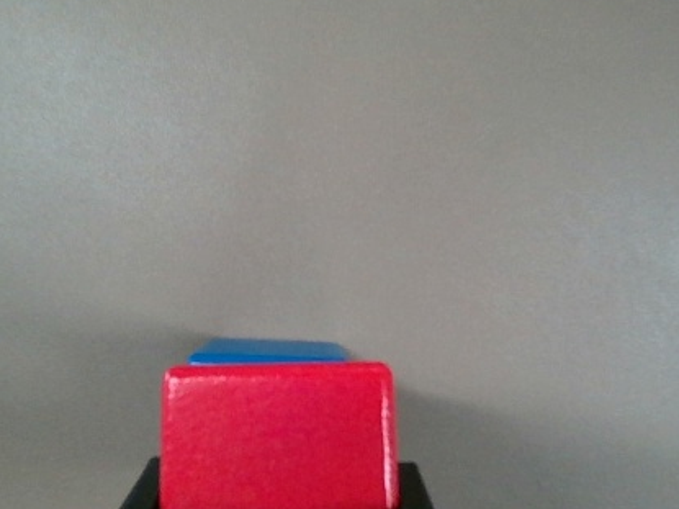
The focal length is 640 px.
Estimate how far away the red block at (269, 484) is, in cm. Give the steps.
Actual size ≈ 5.2 cm
Edge pixels: (161, 487), (397, 482)
Size in pixels = √((397 - 161)² + (487 - 482)²) = 236 px
Distance = focal length × actual size / size in pixels = 640 × 5.2 / 236 = 14.1 cm
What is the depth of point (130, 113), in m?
0.233
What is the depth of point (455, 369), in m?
0.239
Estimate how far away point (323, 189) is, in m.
0.236
